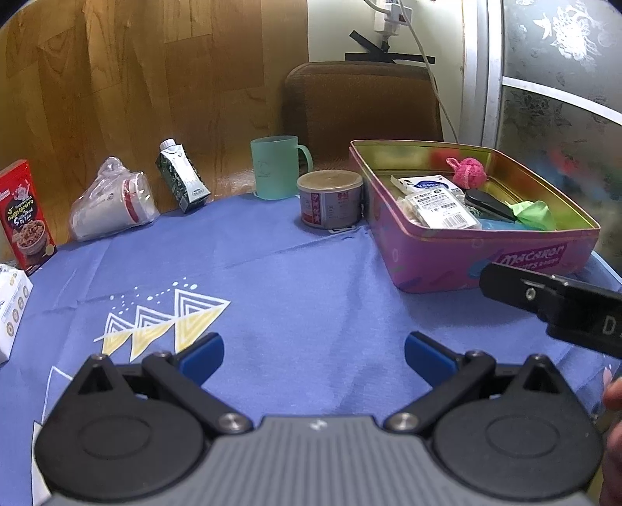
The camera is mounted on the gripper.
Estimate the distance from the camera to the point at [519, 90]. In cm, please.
approx. 46.4 cm
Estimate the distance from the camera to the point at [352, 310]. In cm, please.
approx. 24.5 cm
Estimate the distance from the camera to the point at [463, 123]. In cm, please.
approx. 62.6 cm
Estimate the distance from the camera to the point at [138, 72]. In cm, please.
approx. 35.1 cm
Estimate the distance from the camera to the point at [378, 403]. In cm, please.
approx. 17.5 cm
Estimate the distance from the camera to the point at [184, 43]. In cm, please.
approx. 35.4 cm
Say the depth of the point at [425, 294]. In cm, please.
approx. 26.1 cm
